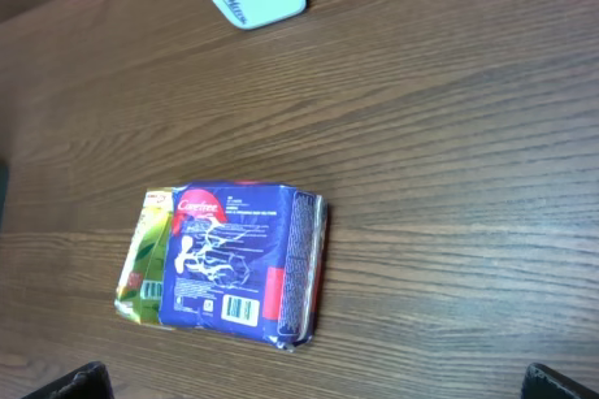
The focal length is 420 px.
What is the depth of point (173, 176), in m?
0.46
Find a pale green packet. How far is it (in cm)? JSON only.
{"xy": [139, 291], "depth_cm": 37.3}
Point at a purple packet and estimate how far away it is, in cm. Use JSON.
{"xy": [248, 226], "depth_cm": 32.5}
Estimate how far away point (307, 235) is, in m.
0.33
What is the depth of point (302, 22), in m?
0.41
